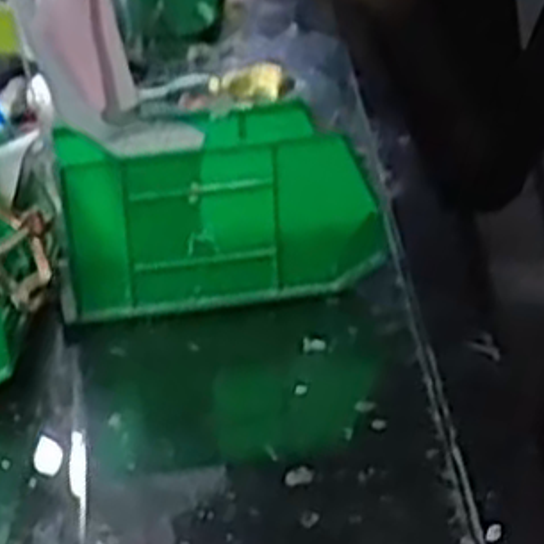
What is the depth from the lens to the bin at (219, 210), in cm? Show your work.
Edges: (62, 234), (376, 197)
Actual size across the line of sight ≈ 17.4 cm
Size in the image = √((376 - 62)² + (234 - 197)²) = 316 px
Focal length ≈ 1260 px
Distance = focal length × actual size / size in the image = 1260 × 17.4 / 316 = 69.4 cm
